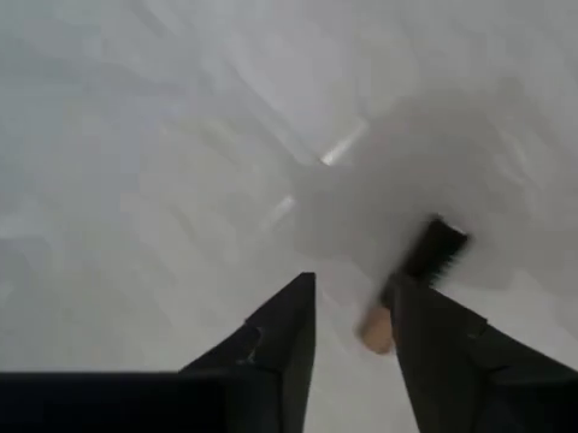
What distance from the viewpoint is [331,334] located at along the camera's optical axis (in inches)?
5.70

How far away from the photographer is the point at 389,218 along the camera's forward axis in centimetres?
12.8

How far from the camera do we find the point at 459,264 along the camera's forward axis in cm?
12.2

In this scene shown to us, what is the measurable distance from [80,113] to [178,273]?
77 millimetres

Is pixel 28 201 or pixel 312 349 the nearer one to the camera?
pixel 312 349

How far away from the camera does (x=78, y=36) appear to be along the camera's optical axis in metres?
0.157

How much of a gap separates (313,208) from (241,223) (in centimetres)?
3.0

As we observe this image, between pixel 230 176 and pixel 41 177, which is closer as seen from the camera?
pixel 230 176

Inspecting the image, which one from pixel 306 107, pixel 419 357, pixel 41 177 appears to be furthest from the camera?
pixel 41 177

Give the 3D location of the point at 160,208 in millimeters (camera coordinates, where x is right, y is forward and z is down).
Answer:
(-51, 161, -3)

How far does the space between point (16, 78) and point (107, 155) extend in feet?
0.179

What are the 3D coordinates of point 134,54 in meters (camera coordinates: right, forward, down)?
(-0.058, 0.150, -0.061)

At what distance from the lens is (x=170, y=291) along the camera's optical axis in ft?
0.555

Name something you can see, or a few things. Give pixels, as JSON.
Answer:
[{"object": "loose battery", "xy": [417, 279]}]

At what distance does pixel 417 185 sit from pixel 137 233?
0.116 metres

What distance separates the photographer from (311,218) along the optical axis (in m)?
0.138

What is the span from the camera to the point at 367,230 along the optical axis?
131 millimetres

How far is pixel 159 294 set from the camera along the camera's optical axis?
17.2 cm
